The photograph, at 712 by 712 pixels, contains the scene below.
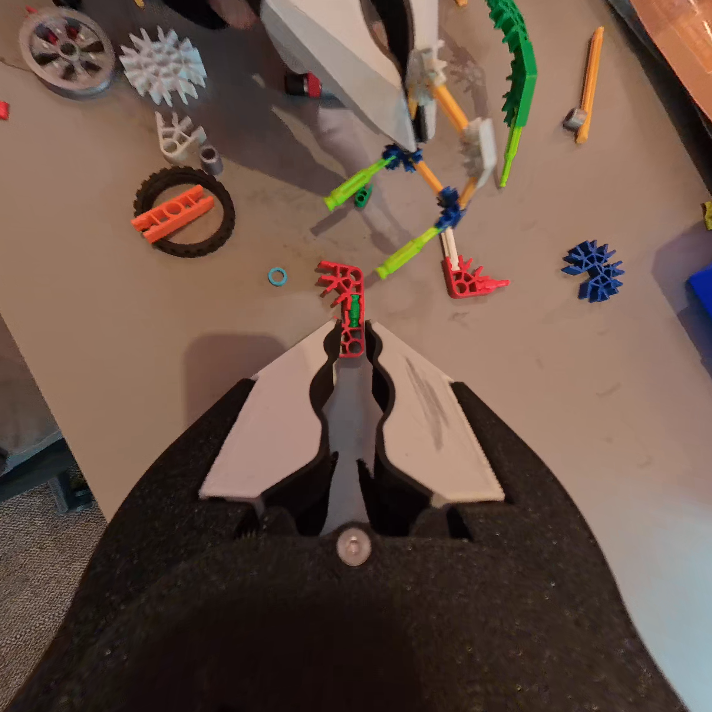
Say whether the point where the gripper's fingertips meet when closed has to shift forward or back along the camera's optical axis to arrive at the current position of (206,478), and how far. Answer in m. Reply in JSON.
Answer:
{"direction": "back", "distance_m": 0.086}

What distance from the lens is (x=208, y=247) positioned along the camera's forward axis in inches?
5.77

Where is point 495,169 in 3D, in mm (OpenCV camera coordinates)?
(87, -116, 185)

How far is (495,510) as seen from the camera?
6.1 cm

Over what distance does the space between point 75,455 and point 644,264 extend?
336 mm

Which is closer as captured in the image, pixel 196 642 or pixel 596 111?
pixel 196 642

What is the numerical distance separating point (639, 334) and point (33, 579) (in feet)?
3.960

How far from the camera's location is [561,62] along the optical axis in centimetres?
20.2

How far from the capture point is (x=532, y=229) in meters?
0.184

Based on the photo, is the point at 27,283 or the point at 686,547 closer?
the point at 27,283

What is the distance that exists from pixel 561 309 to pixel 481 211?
77 millimetres

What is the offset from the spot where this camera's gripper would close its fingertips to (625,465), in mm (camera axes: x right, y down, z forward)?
(158, 80, 24)

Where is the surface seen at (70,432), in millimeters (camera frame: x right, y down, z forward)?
(-128, 34, 134)

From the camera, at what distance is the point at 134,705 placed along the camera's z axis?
0.119 ft

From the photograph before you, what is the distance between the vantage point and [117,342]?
14.1 cm

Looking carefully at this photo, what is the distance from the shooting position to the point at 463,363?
168mm

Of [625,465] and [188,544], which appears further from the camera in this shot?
[625,465]

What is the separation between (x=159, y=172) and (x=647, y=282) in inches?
11.48

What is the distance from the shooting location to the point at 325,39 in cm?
9.1

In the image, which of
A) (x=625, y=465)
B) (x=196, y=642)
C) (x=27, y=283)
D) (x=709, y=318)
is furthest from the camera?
(x=709, y=318)

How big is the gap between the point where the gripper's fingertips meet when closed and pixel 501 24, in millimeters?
174

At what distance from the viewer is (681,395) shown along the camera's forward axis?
0.188 metres

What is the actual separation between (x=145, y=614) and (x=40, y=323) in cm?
15.5

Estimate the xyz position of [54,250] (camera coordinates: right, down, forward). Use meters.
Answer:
(-0.142, -0.049, 0.140)

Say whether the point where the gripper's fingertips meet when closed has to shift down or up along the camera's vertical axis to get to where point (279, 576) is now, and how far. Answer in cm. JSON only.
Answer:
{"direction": "down", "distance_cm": 5.0}

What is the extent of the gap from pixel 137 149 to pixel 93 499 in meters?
0.910

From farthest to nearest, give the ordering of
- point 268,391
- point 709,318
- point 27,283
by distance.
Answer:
point 709,318
point 27,283
point 268,391
